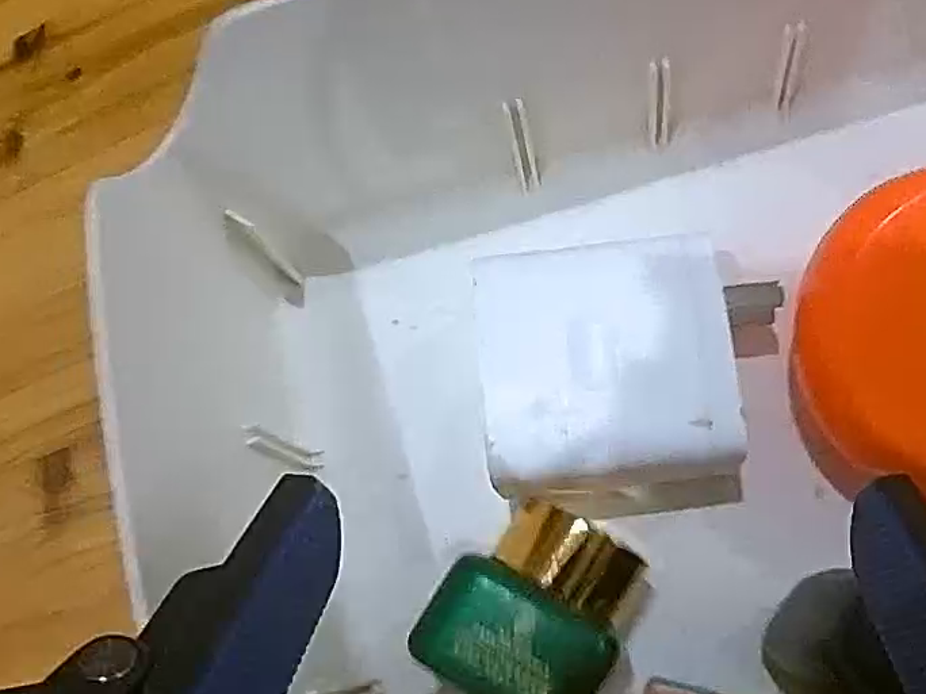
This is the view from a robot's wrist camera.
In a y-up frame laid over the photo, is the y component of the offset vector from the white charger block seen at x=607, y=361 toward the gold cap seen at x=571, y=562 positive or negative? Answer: Negative.
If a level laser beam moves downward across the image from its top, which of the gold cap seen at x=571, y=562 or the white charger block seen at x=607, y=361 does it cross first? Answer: The white charger block.
